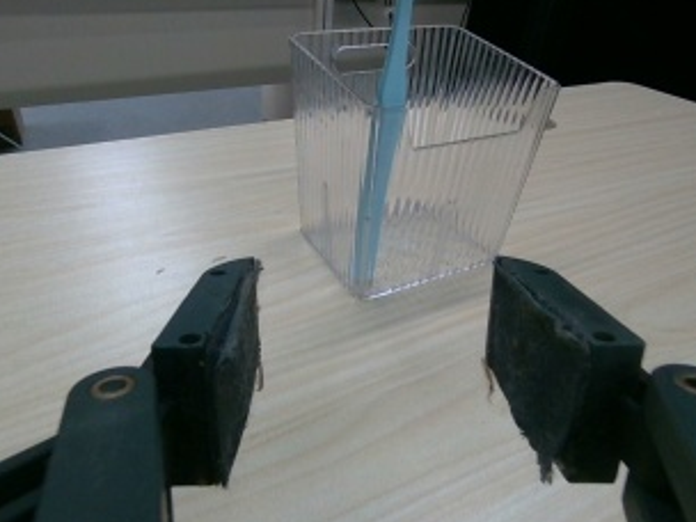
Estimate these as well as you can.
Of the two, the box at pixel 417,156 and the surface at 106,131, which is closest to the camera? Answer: box at pixel 417,156
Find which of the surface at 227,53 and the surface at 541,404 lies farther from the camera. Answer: surface at 227,53
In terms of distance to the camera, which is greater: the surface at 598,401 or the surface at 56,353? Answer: surface at 56,353
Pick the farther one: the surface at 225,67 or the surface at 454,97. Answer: surface at 225,67
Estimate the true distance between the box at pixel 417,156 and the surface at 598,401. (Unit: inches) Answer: 6.4
